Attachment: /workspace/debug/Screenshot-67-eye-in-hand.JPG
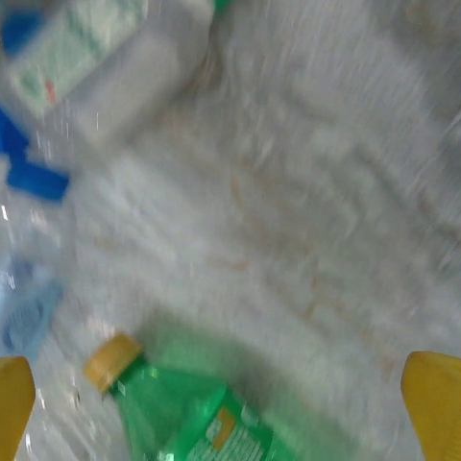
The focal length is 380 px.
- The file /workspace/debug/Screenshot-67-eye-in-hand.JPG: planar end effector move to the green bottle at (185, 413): Left 0.015 m, down 0.080 m.
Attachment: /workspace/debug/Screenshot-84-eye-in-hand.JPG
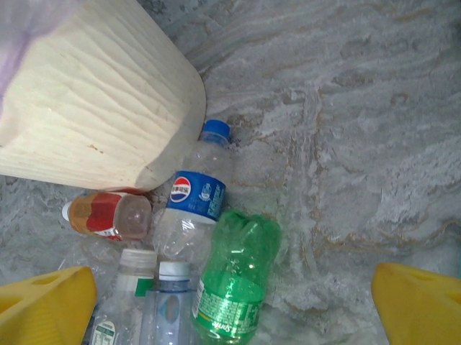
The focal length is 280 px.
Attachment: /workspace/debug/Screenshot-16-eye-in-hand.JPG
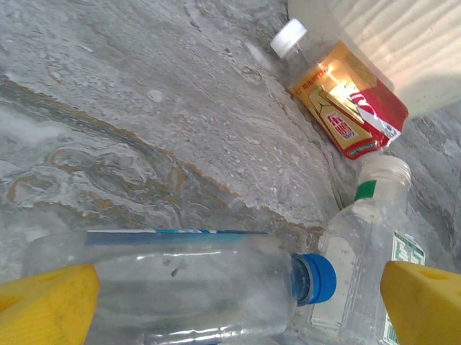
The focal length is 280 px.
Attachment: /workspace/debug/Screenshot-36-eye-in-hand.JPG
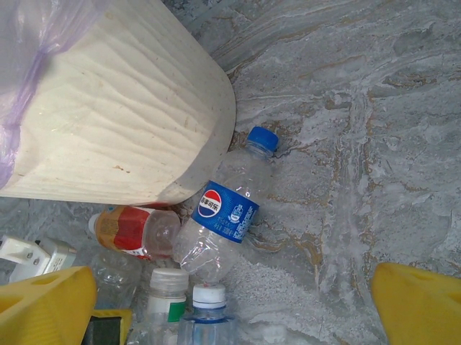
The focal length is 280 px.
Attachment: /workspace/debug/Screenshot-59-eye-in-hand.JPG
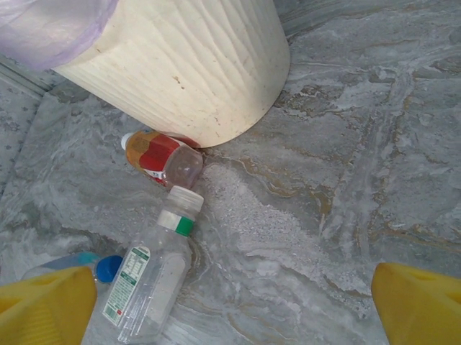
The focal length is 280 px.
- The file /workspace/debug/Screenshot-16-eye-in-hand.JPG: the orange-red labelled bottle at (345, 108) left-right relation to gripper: Right.
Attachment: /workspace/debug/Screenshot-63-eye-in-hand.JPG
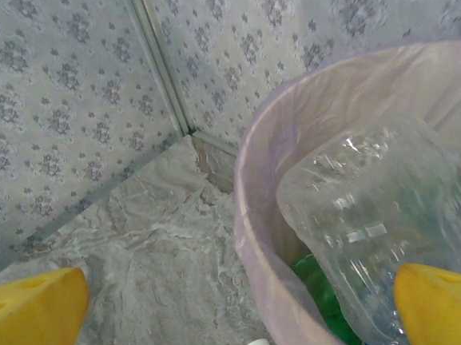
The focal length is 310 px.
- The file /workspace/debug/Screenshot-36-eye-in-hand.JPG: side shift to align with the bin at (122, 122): Left 0.079 m.
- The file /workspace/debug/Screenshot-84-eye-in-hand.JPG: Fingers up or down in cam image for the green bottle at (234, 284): Down.
